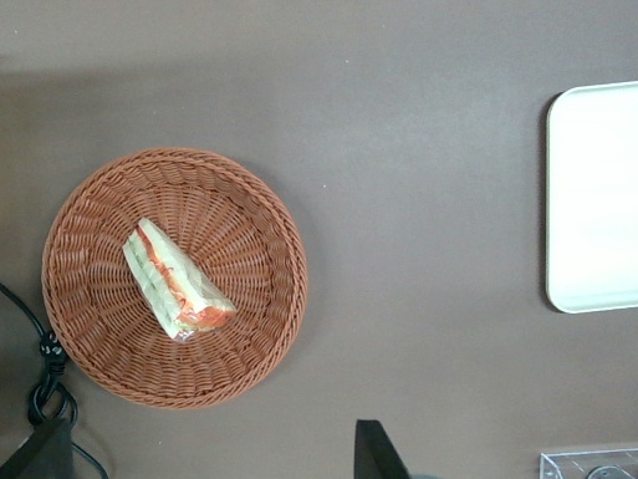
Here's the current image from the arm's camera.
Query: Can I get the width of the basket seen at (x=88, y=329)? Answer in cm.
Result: 29.3 cm
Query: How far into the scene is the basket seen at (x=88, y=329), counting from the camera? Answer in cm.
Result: Estimated at 56.4 cm.
